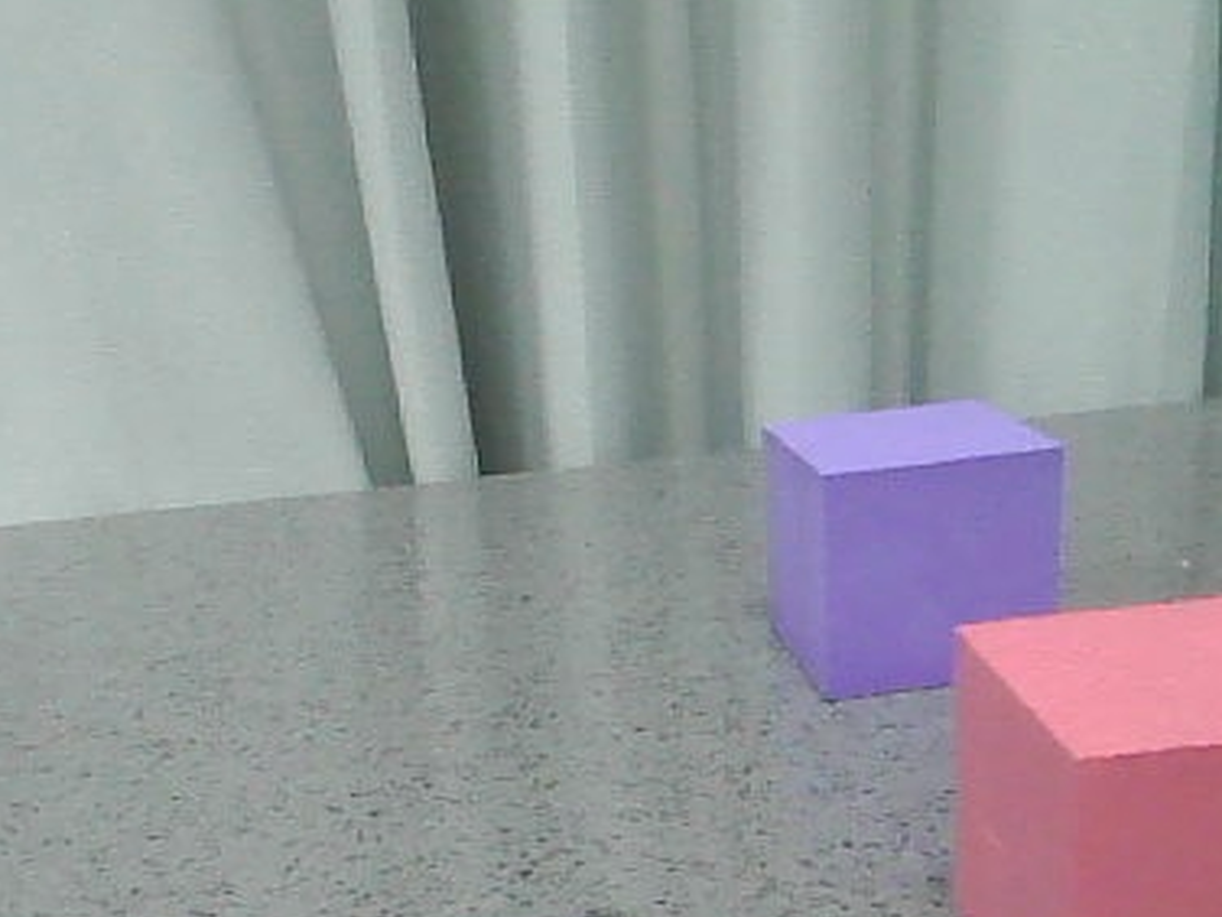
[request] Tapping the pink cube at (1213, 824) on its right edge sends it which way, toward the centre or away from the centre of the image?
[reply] toward the centre
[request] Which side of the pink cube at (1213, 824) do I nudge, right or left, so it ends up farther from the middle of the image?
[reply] left
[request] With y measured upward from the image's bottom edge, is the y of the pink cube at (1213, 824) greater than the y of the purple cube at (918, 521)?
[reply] no
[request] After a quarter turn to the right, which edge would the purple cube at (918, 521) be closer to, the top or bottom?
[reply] bottom
